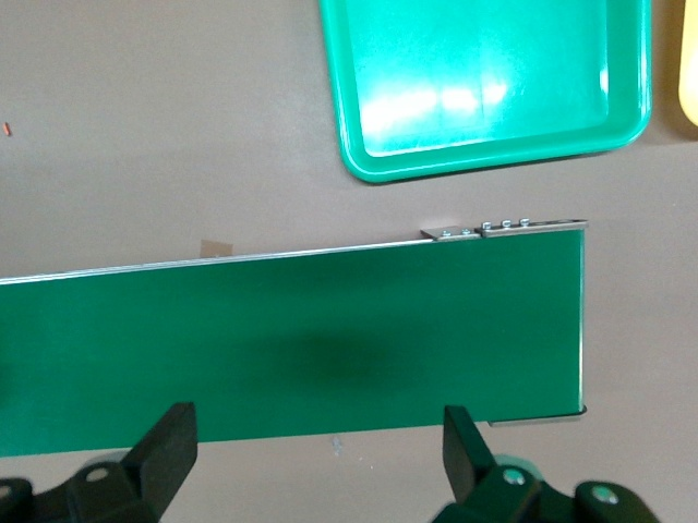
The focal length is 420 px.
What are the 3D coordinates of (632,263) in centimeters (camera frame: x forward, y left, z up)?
(38.2, -25.5, 0.0)

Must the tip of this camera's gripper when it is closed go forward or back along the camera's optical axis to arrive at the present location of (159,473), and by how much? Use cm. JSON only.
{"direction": "back", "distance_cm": 4.3}

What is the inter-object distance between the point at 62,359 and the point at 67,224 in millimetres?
129

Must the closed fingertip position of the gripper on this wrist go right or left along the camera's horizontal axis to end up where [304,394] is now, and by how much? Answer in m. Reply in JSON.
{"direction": "left", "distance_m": 0.027}

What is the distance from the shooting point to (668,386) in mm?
403

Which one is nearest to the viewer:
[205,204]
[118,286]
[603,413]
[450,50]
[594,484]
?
[594,484]

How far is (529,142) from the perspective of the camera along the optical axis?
1.166ft

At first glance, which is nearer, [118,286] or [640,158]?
[118,286]

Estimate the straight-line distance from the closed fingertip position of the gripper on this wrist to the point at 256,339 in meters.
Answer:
0.18

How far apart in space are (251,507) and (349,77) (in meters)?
0.43

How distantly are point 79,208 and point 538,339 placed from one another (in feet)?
1.36

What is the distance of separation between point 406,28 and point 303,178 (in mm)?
151

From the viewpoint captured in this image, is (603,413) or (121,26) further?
(603,413)

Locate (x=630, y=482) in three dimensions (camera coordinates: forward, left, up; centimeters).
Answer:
(42.3, -28.3, -22.2)

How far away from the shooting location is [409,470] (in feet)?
1.40

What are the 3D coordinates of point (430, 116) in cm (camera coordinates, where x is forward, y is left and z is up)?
(36.2, -6.7, 12.7)

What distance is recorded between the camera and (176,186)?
14.95 inches

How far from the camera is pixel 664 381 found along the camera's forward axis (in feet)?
1.32

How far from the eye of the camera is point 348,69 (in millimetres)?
350

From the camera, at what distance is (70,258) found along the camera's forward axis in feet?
1.29

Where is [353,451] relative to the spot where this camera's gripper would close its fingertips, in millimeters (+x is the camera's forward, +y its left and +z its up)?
(261, -13, -131)

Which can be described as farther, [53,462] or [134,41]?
[53,462]

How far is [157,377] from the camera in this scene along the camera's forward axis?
0.34 metres

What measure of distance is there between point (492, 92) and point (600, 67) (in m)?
0.09

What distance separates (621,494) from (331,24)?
347 mm

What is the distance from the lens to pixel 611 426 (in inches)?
16.24

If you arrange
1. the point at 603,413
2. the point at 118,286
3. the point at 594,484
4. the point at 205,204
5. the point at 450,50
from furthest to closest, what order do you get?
the point at 603,413
the point at 205,204
the point at 450,50
the point at 118,286
the point at 594,484
